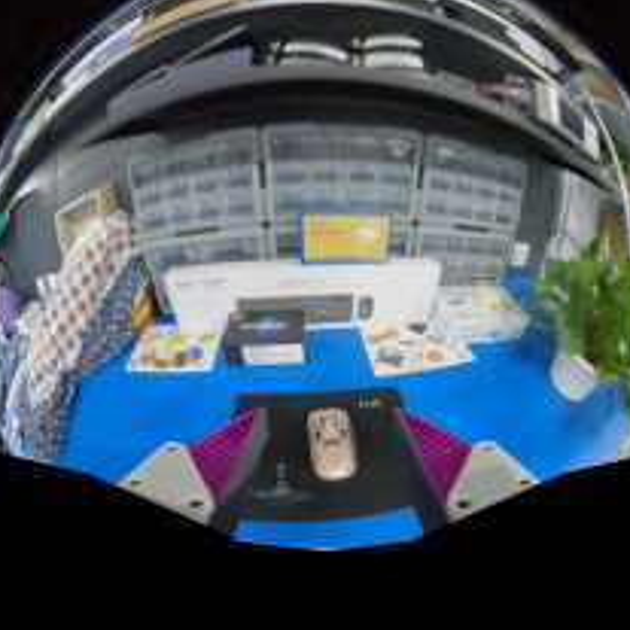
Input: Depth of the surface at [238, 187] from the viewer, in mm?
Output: around 432 mm
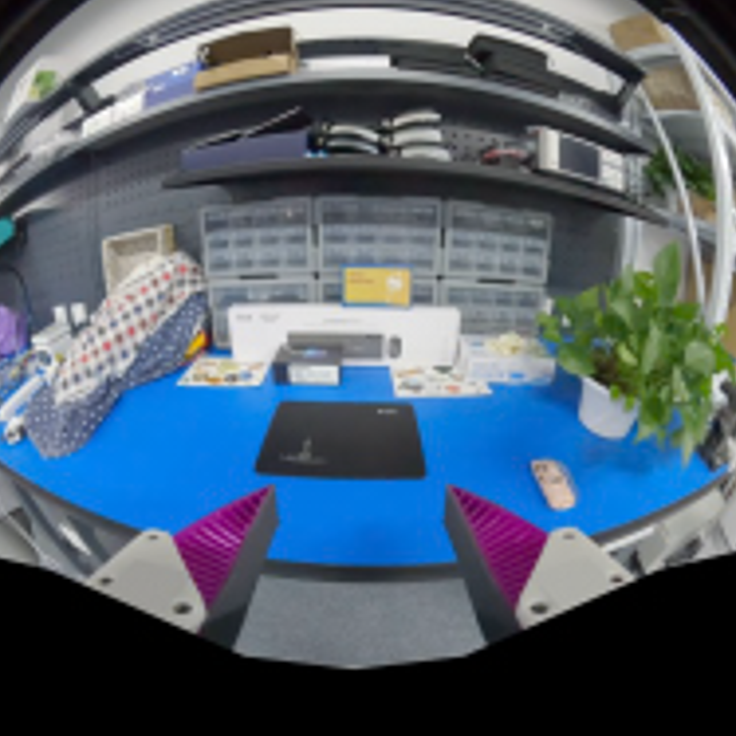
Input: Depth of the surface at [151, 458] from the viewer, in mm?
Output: around 491 mm
